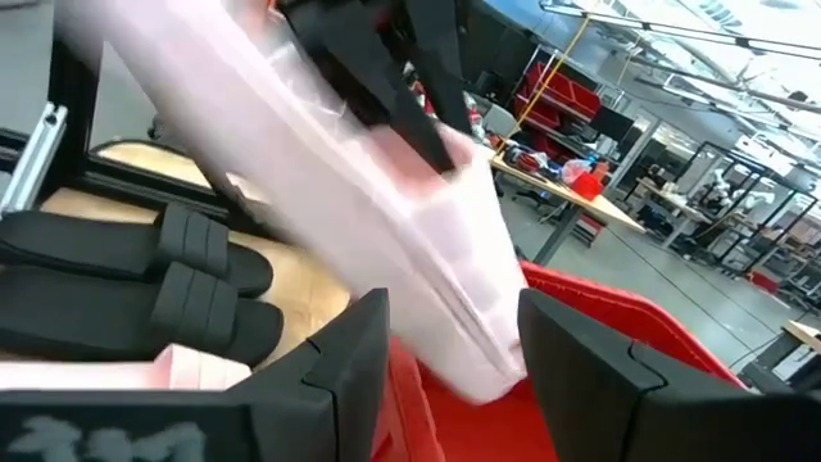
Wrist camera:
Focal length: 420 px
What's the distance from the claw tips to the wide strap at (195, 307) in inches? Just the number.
14.3

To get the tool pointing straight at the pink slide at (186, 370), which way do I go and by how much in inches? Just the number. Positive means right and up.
-7.8, -6.8

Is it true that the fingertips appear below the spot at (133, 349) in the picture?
no

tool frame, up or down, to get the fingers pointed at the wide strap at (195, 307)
down

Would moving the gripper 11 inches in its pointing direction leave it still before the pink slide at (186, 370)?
no

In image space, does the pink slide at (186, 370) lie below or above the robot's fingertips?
below

